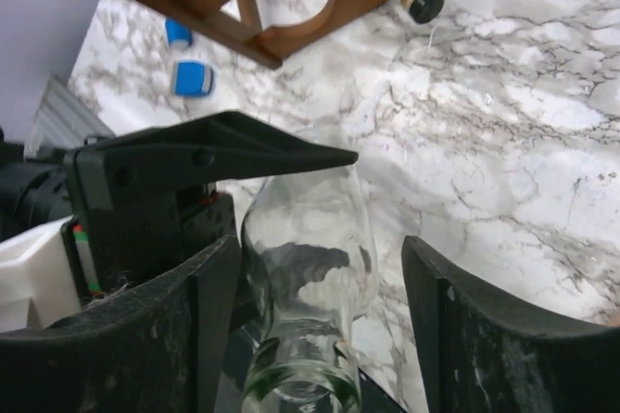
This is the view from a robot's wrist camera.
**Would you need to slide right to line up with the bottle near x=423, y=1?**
Yes

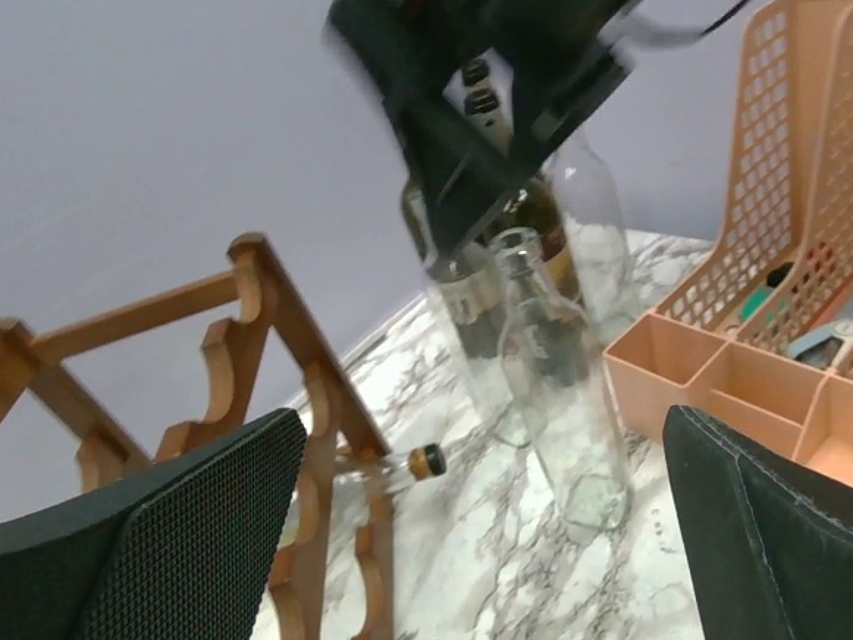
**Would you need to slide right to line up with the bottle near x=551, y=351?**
Yes

